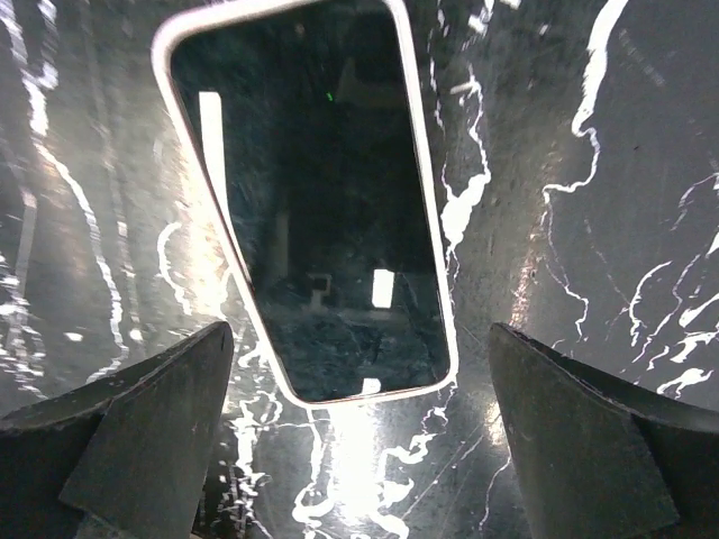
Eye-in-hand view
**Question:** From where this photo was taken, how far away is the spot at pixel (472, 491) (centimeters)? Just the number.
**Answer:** 23.2

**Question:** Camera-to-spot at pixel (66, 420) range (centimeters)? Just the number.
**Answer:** 7.1

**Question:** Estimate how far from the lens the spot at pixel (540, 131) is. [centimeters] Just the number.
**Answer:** 15.0

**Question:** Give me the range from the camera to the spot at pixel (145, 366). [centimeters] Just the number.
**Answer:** 10.4

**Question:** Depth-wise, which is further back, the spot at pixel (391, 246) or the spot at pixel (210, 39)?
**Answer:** spot at pixel (391, 246)

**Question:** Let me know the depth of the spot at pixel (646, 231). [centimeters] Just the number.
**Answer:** 16.6

